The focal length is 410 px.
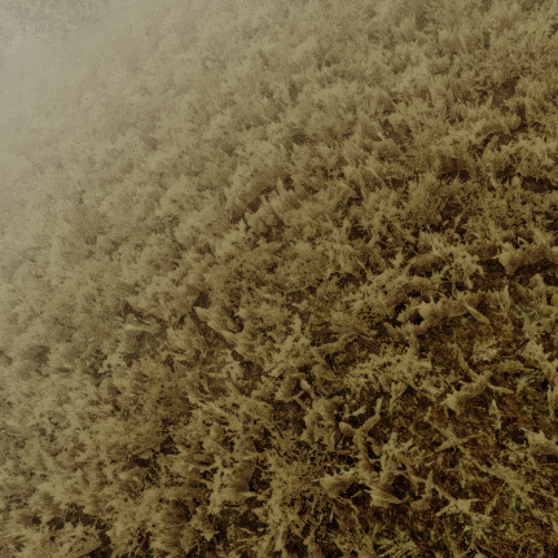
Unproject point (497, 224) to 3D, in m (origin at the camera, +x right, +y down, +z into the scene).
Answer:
(1.83, -0.49, 3.71)

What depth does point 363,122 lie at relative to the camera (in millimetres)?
4815

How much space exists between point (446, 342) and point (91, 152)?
7.06 meters

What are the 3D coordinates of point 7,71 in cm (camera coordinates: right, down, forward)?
(-1009, -768, 1357)

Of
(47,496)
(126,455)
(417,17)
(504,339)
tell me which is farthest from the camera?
(417,17)

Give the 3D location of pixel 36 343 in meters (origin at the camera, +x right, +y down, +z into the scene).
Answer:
(-3.51, 0.92, 5.78)

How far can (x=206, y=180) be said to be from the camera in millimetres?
5586

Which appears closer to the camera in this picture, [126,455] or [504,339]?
[504,339]

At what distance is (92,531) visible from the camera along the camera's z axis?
4.21 metres

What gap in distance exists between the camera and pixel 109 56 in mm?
9646

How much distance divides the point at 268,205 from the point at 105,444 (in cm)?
315

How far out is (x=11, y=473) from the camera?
4.88 metres

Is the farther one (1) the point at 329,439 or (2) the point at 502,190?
(2) the point at 502,190

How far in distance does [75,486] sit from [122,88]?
25.0 ft

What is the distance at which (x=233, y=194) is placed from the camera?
526 centimetres

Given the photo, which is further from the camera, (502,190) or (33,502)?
(33,502)

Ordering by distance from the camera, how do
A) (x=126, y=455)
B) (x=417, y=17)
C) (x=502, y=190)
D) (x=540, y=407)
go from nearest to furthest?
(x=540, y=407)
(x=502, y=190)
(x=126, y=455)
(x=417, y=17)

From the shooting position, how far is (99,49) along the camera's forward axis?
32.9 ft

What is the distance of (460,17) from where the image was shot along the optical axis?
4954mm

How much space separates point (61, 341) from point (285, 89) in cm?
479

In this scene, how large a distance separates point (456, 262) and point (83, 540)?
446 cm

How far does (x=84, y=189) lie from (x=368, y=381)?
20.1ft

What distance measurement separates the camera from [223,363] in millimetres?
4644
